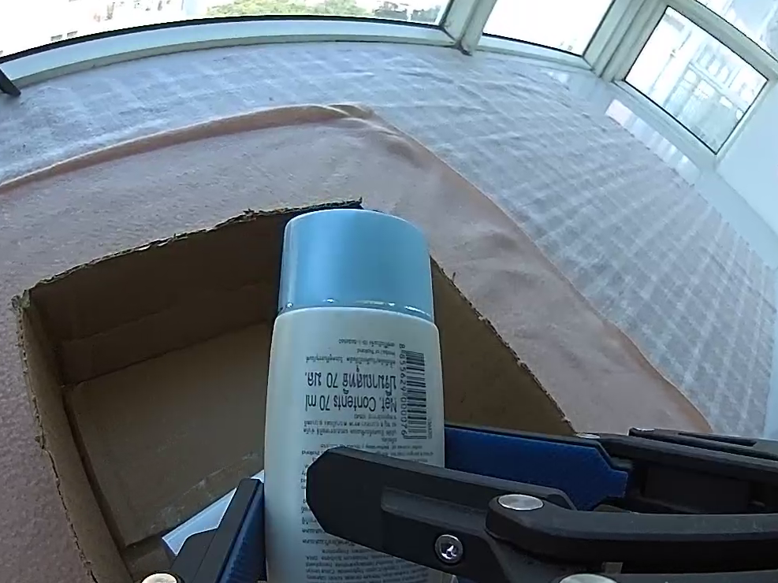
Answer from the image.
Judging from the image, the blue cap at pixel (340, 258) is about 0.041 metres long.
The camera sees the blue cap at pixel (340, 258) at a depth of 0.120 metres.
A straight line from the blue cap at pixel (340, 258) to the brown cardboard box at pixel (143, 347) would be 0.125 metres long.
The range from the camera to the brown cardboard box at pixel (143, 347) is 0.203 metres.
